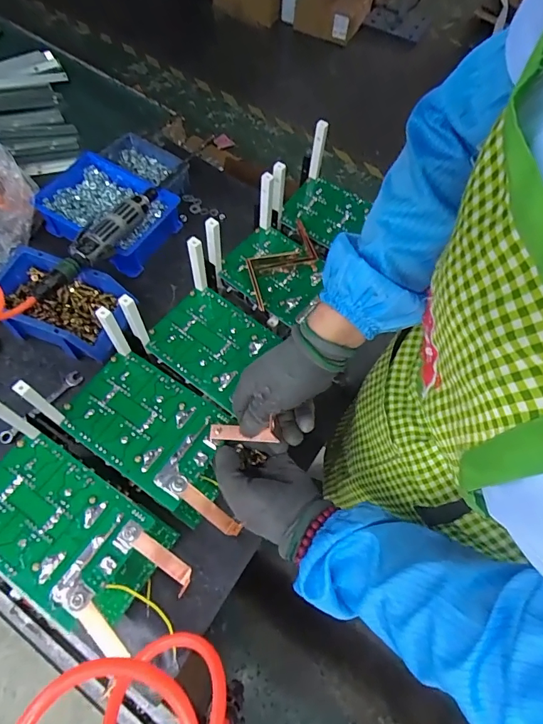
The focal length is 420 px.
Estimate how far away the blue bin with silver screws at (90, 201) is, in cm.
70.8
